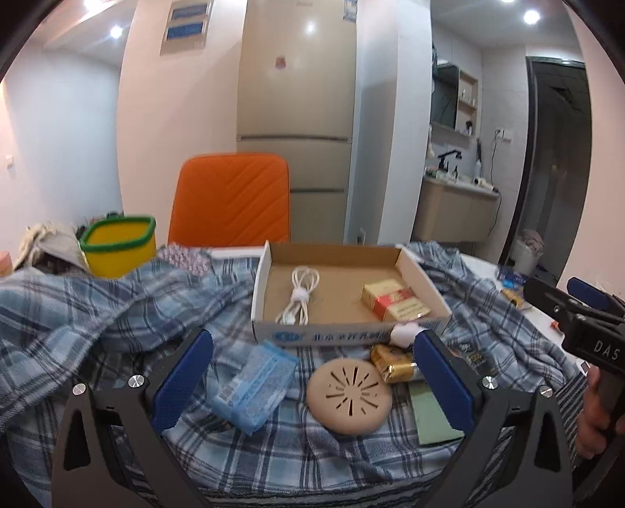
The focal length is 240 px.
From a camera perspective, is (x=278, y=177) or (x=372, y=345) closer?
(x=372, y=345)

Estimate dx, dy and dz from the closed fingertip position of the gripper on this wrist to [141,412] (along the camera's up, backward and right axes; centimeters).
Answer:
(-1.0, 8.3, -5.0)

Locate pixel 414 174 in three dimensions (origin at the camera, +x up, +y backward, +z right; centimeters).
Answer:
(48.8, -120.3, 58.0)

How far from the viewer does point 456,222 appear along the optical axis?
1.410 m

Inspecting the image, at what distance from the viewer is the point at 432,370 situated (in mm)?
85

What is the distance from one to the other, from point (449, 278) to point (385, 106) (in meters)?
1.163

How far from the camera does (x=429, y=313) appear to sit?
29.0 centimetres

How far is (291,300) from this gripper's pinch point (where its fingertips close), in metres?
0.180

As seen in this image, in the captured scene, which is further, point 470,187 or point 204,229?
point 470,187

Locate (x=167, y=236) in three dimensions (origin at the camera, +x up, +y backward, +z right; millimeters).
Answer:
(175, -1506, -1039)

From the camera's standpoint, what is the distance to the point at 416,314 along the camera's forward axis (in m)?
0.282

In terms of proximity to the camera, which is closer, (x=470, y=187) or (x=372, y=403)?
(x=372, y=403)

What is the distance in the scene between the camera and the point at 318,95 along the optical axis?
86.1cm

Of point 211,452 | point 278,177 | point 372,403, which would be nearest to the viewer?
point 211,452

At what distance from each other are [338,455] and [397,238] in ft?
4.508

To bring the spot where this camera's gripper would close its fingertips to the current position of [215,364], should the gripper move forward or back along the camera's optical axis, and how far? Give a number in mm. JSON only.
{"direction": "forward", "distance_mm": 76}

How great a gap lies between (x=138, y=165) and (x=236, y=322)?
1.588m

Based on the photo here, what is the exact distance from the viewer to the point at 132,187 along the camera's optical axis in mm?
1271

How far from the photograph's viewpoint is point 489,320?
11.29 inches

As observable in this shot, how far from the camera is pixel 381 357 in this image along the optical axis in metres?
0.216

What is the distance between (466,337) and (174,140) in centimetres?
168.5

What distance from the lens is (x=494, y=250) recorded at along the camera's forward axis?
1614mm

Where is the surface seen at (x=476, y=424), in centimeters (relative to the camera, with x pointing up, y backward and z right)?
(-4.8, -4.5, 4.8)

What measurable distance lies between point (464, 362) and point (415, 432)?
150 millimetres

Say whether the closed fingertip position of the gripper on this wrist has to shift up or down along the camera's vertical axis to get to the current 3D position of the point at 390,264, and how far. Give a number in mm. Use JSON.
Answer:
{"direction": "up", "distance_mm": 28}

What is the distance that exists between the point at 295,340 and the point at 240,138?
0.922 meters

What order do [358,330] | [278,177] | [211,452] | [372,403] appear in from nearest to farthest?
[211,452] < [372,403] < [358,330] < [278,177]
